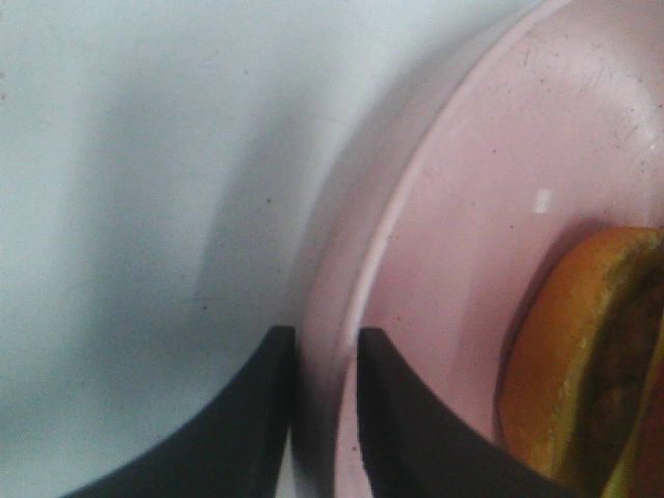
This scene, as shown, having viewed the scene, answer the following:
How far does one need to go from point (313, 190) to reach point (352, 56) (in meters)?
0.035

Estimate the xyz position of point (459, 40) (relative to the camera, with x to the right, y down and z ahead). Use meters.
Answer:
(0.036, -0.054, 0.148)

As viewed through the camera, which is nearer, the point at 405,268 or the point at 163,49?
the point at 163,49

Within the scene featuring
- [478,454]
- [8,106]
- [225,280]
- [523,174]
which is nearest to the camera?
[478,454]

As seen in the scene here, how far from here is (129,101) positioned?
0.105 meters

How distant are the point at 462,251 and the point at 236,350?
0.066m

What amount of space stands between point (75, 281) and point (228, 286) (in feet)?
0.105

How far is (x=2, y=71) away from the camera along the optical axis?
9.3cm

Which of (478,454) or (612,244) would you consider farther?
(612,244)

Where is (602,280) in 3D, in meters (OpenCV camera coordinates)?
(0.075, 0.014, 0.146)

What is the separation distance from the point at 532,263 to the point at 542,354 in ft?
0.088

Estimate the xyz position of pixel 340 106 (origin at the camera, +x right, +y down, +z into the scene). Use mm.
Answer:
(2, -31, 131)

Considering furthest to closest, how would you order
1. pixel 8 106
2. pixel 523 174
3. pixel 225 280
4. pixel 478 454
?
pixel 523 174 → pixel 225 280 → pixel 8 106 → pixel 478 454

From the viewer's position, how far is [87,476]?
11.0 centimetres

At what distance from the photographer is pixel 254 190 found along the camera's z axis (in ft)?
0.399

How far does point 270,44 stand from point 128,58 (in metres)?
0.032

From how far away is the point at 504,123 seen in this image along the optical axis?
0.142 m

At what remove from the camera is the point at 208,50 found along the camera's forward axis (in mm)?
112

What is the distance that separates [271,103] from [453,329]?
3.12 inches

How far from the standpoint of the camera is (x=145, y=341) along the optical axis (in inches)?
4.44

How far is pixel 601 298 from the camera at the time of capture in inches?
5.69

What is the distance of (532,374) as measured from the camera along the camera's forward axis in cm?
15.1
